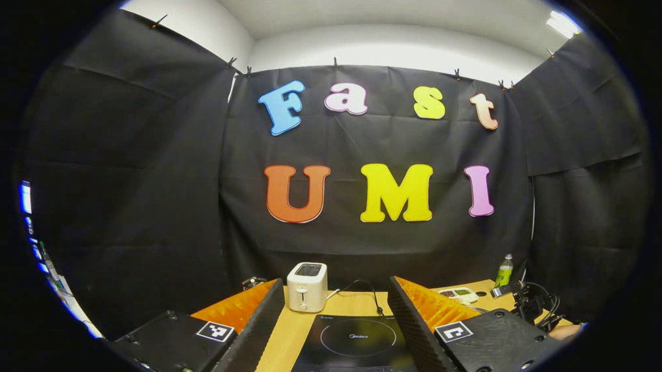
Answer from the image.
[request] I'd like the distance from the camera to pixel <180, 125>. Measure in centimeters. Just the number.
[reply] 69.6
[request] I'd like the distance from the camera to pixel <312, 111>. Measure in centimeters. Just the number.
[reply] 103.4
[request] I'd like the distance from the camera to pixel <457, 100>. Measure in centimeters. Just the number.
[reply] 99.8
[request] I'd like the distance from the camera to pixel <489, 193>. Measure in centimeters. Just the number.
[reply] 88.1
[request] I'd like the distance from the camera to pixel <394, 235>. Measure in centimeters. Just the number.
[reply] 90.4
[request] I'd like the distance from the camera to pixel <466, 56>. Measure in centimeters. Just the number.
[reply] 112.2
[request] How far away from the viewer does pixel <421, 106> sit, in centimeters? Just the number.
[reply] 100.3
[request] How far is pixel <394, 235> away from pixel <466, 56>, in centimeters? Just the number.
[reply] 168.2
